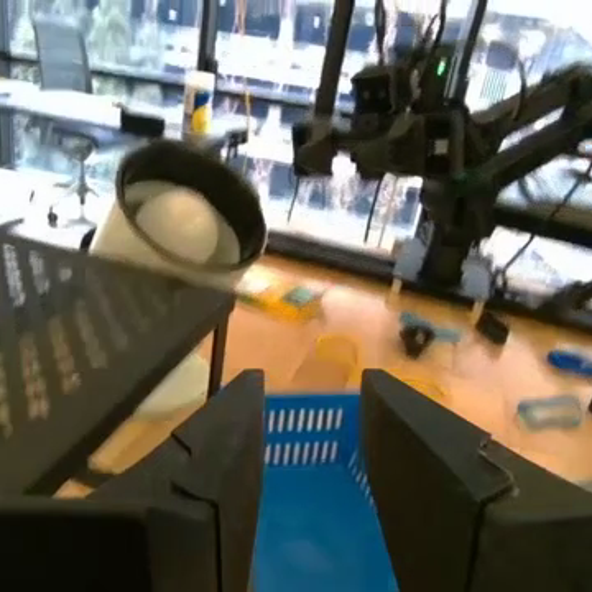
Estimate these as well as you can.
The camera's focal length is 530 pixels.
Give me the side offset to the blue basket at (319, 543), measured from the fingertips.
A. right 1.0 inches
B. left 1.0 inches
A
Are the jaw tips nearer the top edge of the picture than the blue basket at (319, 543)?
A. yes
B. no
A
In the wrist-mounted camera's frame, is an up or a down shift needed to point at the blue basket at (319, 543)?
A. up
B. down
B
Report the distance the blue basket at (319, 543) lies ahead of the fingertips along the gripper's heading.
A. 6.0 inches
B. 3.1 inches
A
